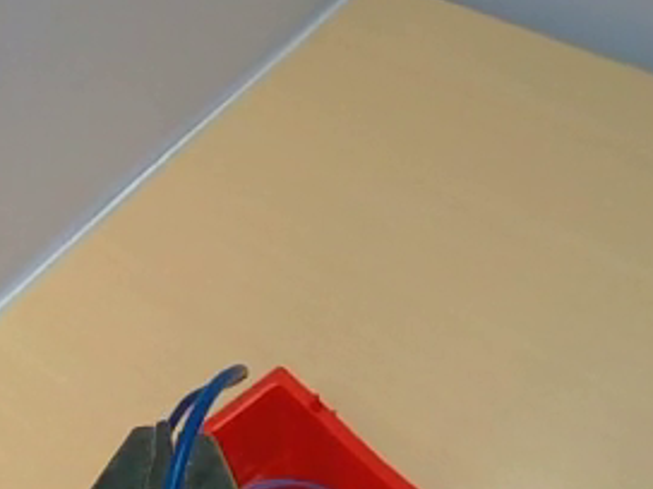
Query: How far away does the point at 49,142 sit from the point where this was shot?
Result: About 65.2 cm.
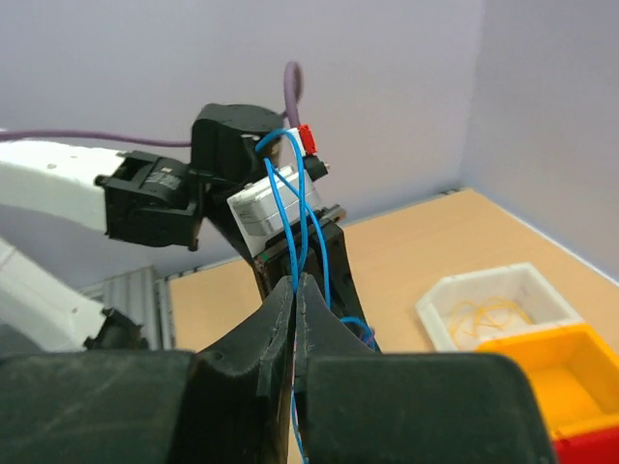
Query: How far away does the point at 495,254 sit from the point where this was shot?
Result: About 70.8 cm.
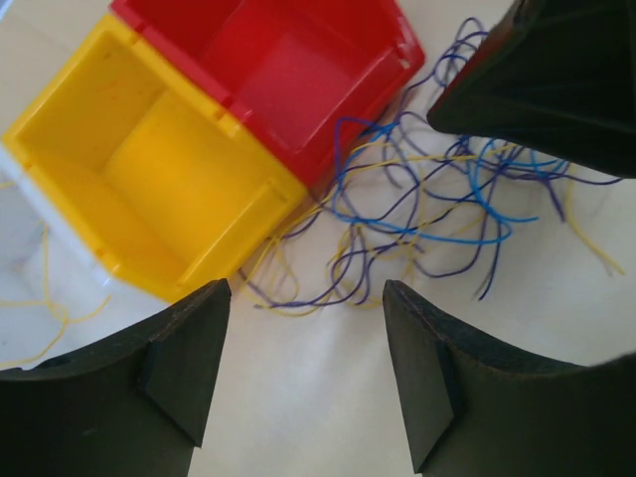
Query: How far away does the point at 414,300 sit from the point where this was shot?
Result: About 11.5 cm.
